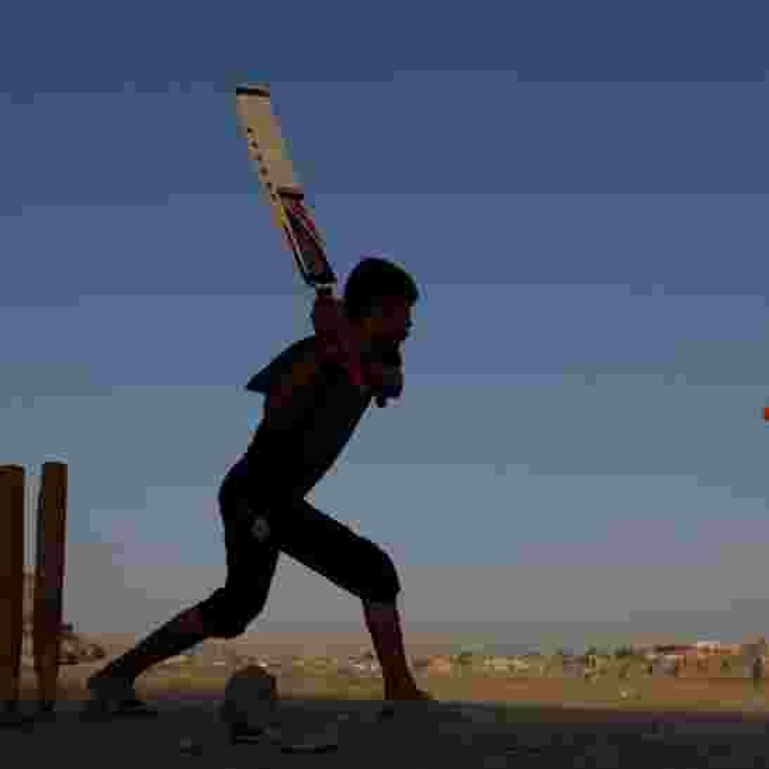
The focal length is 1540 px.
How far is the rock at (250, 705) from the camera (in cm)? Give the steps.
Edges: (250, 664), (250, 737)
True size ≈ 31.9 cm
Size in the image = 737 − 664 = 73 px
Depth = focal length × true size / size in the image = 1540 × 31.9 / 73 = 673.0 cm
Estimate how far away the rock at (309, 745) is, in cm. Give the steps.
Edges: (281, 746), (337, 746)
True size ≈ 20.1 cm
Size in the image = 337 − 281 = 56 px
Depth = focal length × true size / size in the image = 1540 × 20.1 / 56 = 552.8 cm
